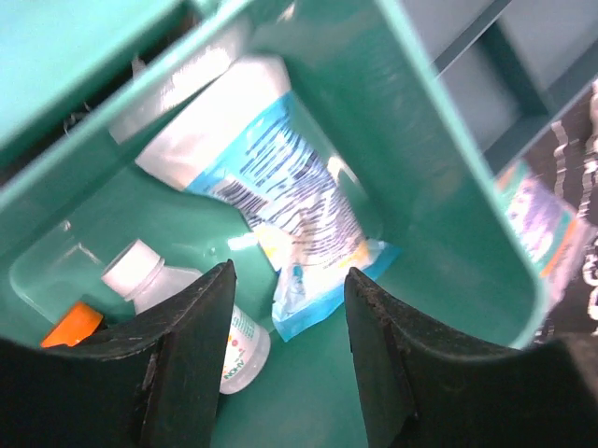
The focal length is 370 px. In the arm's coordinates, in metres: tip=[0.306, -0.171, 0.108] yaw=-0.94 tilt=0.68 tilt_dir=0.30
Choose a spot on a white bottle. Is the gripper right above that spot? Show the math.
White bottle: pixel (137, 274)
Going straight down, the gripper lands at: (257, 228)
Offset right in the picture ≈ -0.067 m
Offset up in the picture ≈ -0.015 m
Picture right, in the arm's axes = (cos(yaw), sin(yaw)) = (cos(-0.94), sin(-0.94)) = (0.590, -0.808)
Picture up, in the arm's axes = (-sin(yaw), cos(yaw)) = (0.808, 0.590)
Move = offset right * picture right + offset up * picture up = -0.067 * (0.590, -0.808) + (-0.015) * (0.808, 0.590) = (-0.052, 0.045) m
Target = tip + move = (0.306, -0.171) + (-0.052, 0.045) = (0.254, -0.126) m
Distance to move = sqrt((-0.052)^2 + 0.045^2) = 0.069 m
Lined up (within 0.02 m)? 0.069 >= 0.02, so no
